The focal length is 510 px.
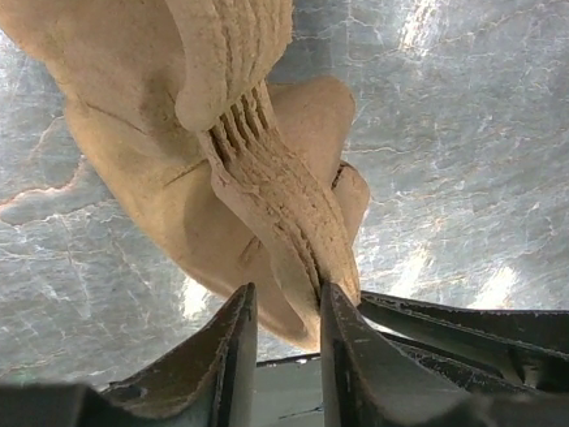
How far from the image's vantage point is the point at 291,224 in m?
0.131

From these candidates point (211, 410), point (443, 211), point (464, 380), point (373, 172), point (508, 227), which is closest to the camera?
point (211, 410)

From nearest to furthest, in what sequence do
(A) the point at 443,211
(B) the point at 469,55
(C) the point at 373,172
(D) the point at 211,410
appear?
1. (D) the point at 211,410
2. (B) the point at 469,55
3. (C) the point at 373,172
4. (A) the point at 443,211

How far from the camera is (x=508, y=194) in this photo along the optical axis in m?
0.310

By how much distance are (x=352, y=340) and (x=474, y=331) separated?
0.065 meters

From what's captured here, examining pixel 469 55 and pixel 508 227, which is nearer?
pixel 469 55

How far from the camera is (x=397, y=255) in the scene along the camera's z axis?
31.0 centimetres

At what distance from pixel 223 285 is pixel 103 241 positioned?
0.258 ft

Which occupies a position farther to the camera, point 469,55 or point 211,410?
point 469,55

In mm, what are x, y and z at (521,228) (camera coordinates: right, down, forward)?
(159, 10, 338)

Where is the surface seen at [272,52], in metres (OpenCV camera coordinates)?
(-0.002, -0.033, 0.107)

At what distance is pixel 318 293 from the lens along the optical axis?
150 millimetres

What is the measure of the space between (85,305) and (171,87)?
0.162 m

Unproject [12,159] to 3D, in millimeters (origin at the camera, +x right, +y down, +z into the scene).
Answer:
(-103, -20, 195)

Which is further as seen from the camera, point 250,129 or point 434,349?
point 434,349

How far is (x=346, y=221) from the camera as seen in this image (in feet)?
0.604

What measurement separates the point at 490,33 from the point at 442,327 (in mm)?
148

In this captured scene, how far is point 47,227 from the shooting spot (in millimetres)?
218

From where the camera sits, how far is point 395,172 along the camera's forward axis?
26.7cm

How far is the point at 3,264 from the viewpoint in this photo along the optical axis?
0.728 ft

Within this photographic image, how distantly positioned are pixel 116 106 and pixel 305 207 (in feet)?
0.182

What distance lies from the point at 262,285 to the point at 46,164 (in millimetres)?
100

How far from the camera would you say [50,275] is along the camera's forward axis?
233 millimetres
